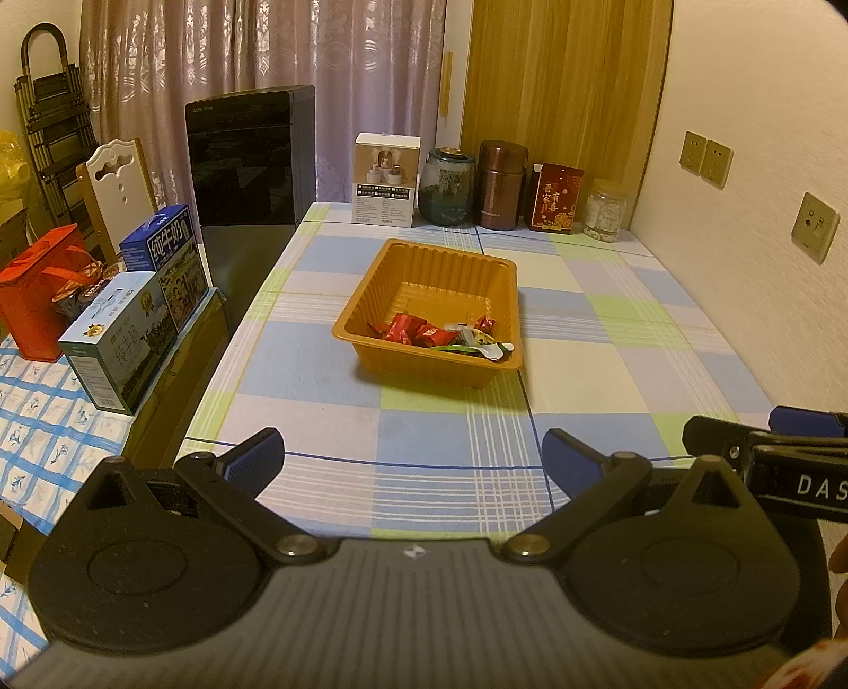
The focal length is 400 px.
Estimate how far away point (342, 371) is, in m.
0.48
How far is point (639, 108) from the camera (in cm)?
74.8
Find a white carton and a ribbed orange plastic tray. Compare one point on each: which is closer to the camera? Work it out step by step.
White carton: at (386, 188), depth ≈ 78.0 cm
Ribbed orange plastic tray: at (370, 304), depth ≈ 52.7 cm
Comparison: 52.7 < 78.0
Closer: ribbed orange plastic tray
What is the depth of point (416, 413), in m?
0.44
